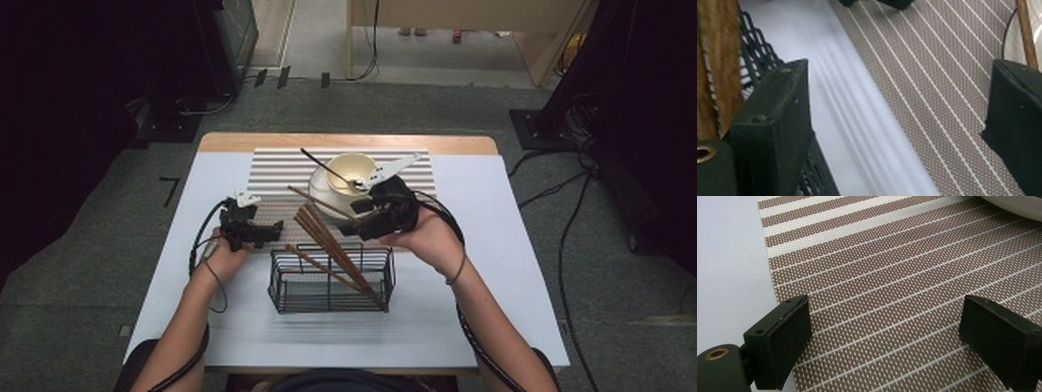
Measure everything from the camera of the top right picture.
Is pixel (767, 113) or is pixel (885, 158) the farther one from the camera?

pixel (885, 158)

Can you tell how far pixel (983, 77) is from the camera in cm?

27.0

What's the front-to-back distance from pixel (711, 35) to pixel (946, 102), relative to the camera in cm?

16.9

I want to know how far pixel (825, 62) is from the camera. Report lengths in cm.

30.2

